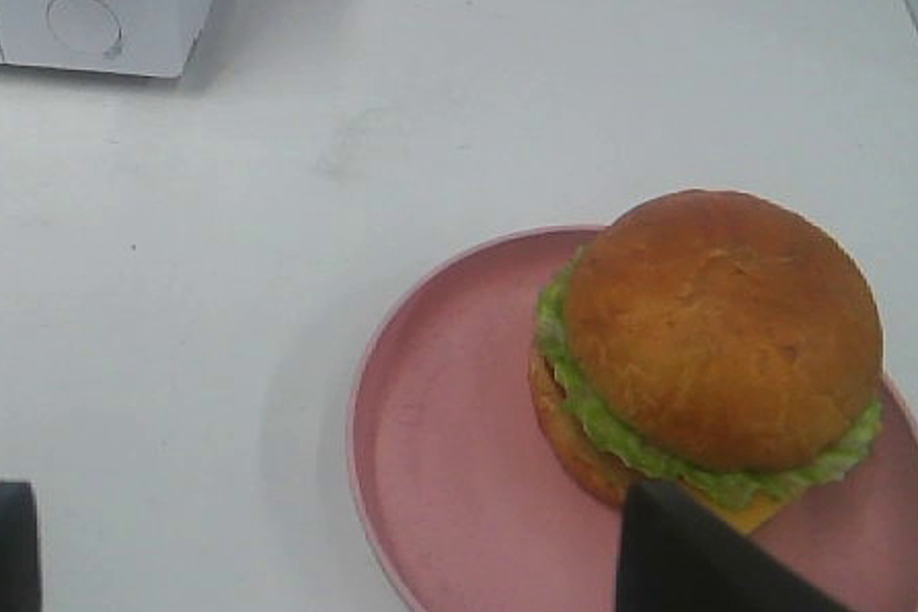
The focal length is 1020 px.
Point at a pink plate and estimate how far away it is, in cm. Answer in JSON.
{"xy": [500, 551], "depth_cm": 36.3}
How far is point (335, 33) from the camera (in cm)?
56.6
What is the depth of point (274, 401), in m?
0.409
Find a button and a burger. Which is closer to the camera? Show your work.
Button: pixel (83, 25), depth ~ 49.9 cm
Burger: pixel (705, 356), depth ~ 30.3 cm
Compare the depths: 30.3 < 49.9
Closer to the camera: burger
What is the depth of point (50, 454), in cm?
39.4
